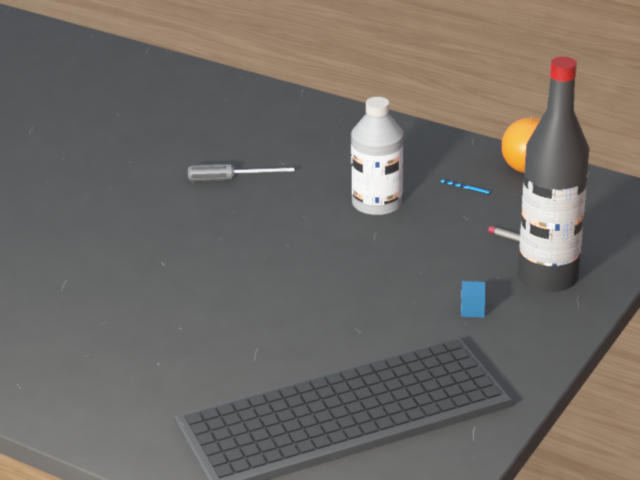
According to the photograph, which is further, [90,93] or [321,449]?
[90,93]

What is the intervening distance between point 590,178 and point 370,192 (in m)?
0.319

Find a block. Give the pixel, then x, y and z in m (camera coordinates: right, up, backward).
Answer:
(473,299), at (0.186, -0.072, -1.999)

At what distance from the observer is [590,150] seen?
12.205ft

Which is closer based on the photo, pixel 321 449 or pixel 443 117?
pixel 321 449

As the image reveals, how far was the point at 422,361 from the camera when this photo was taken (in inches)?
75.42

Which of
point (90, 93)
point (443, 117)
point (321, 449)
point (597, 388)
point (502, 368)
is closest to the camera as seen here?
point (321, 449)

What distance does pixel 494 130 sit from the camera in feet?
12.473

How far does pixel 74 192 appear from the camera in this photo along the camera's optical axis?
226.8 cm

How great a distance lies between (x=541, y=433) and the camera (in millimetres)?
1853

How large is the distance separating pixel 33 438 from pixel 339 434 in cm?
34.2

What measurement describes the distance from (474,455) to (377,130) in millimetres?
523

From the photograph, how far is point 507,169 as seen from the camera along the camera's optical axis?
7.547ft

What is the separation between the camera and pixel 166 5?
4381 mm

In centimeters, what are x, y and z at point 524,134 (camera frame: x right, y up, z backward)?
(27.9, 14.4, -224.9)

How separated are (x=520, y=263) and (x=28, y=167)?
0.723 metres

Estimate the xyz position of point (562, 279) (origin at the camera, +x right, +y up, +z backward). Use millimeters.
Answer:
(301, -49, -2047)

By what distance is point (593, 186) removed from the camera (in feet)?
7.413
